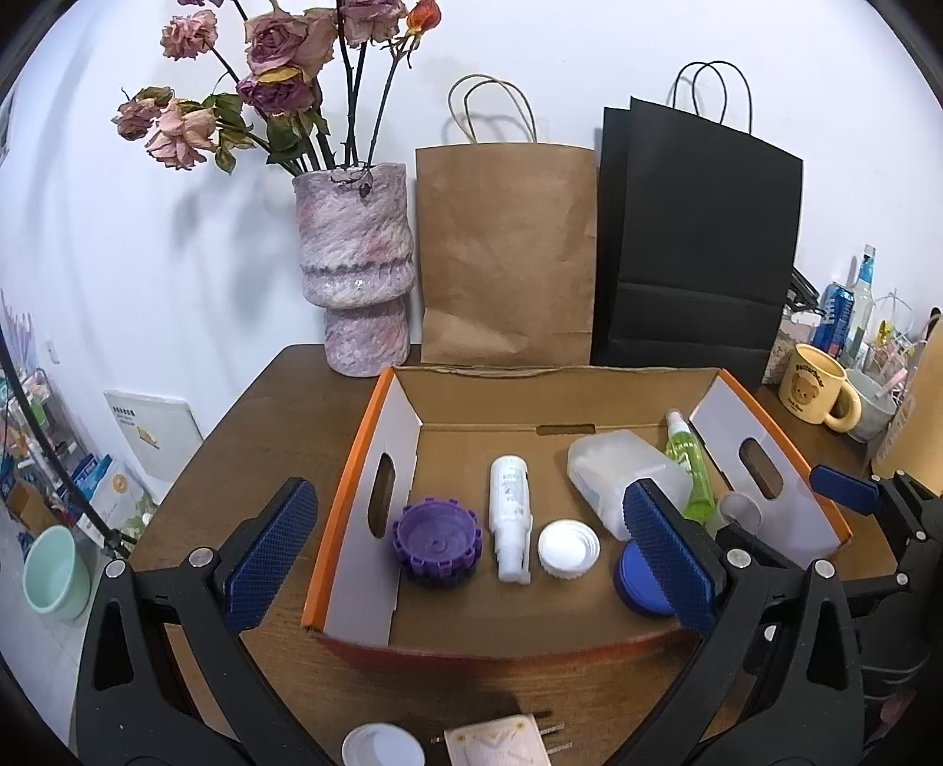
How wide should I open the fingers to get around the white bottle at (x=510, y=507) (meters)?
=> Around 0.029 m, I'd say.
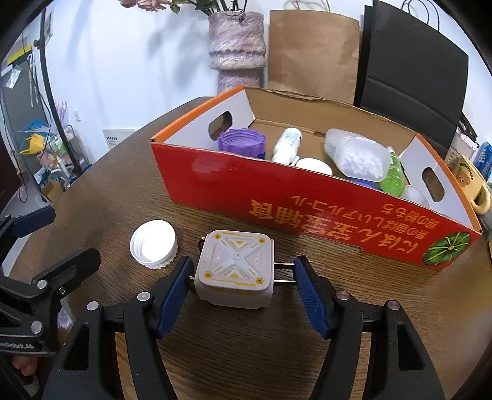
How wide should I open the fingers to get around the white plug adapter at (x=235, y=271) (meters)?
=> Around 0.041 m, I'd say.
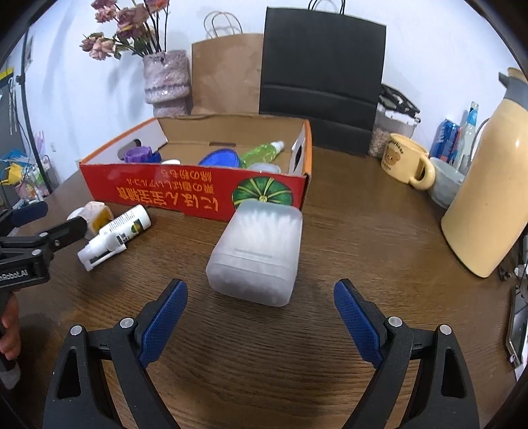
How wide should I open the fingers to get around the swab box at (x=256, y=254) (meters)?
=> Around 0.064 m, I'd say.
